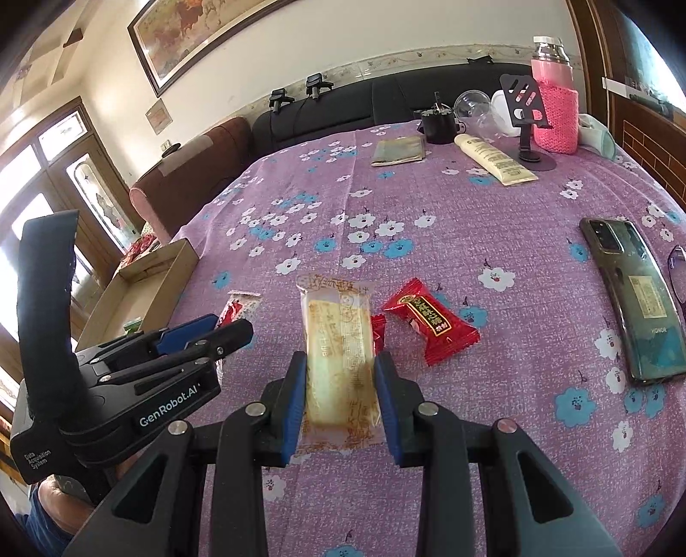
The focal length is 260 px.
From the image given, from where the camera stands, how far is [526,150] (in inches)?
10.73

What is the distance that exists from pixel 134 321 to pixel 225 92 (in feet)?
6.631

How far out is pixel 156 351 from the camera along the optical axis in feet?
0.480

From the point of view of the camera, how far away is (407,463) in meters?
0.063

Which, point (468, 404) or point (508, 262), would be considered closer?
point (468, 404)

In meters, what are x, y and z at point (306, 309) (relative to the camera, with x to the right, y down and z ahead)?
(-0.018, 0.010, 0.133)

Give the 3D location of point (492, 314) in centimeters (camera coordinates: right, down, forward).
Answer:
(9.8, 1.6, 15.1)

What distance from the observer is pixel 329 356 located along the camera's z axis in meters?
0.121

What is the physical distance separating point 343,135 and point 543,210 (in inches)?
19.76

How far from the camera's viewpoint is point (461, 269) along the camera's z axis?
0.185 metres

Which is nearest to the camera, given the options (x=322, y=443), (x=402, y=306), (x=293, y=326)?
(x=322, y=443)

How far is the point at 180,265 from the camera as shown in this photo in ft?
0.995

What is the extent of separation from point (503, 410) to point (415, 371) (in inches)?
2.29

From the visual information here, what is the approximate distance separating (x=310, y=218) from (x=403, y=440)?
27.8 centimetres

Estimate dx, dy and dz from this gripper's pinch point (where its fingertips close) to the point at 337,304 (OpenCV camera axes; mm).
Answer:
(-4, -29, 11)

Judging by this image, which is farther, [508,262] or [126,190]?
[126,190]

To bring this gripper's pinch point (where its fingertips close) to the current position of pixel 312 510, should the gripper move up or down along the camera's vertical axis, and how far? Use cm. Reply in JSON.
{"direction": "down", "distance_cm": 8.3}

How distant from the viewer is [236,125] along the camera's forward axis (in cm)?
147.2

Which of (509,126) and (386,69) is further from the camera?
(386,69)

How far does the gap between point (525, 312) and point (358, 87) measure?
58.04 inches

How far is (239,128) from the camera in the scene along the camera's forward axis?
4.899 feet

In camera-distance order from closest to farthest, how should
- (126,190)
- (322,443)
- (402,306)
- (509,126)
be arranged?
(322,443) < (402,306) < (509,126) < (126,190)

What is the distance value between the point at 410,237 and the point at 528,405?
0.557ft

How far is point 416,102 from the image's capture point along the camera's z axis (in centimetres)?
103.8

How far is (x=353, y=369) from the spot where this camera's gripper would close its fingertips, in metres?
0.011

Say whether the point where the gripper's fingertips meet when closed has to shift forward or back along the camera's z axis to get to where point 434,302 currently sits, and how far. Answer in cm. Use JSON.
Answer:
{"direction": "forward", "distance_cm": 2.6}

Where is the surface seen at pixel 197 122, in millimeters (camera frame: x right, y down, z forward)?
(-1226, -1408, 1637)
